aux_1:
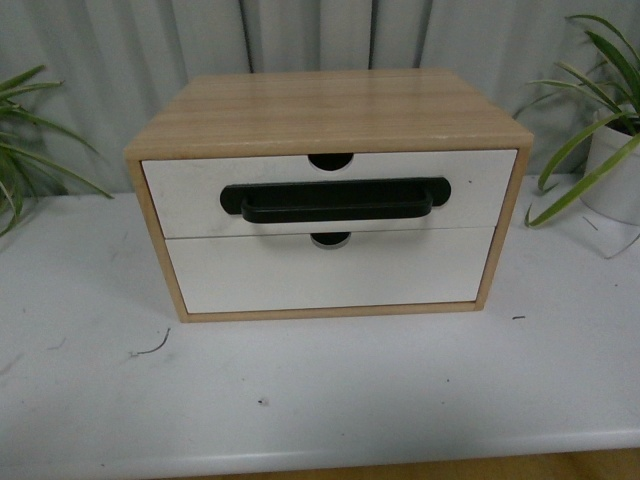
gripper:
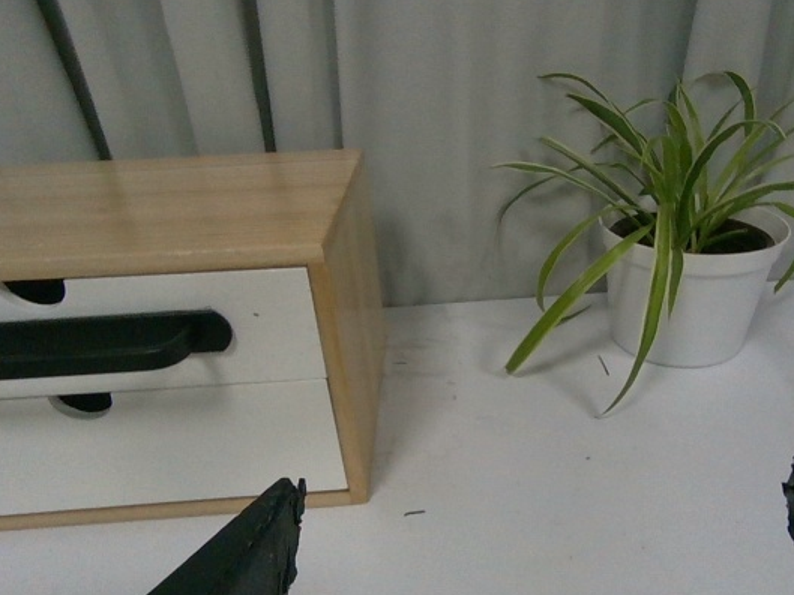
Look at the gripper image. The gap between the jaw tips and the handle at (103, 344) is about 33.6 centimeters.
